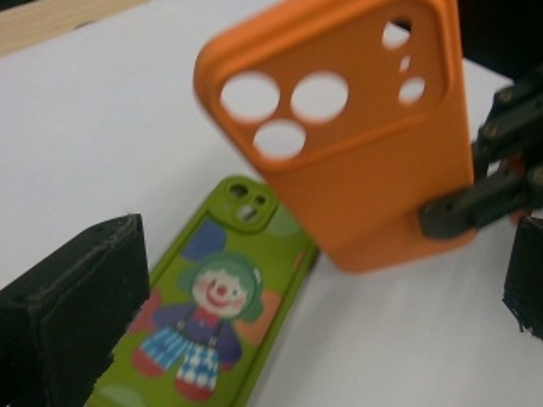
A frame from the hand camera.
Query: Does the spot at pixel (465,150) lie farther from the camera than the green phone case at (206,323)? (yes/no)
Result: no
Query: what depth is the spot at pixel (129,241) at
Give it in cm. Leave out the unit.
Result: 8.1
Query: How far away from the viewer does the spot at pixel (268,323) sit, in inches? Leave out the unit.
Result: 7.7
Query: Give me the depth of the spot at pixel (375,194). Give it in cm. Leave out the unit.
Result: 14.6
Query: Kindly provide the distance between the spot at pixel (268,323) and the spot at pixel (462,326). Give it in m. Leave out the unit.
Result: 0.123
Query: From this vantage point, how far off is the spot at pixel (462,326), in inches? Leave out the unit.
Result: 8.7
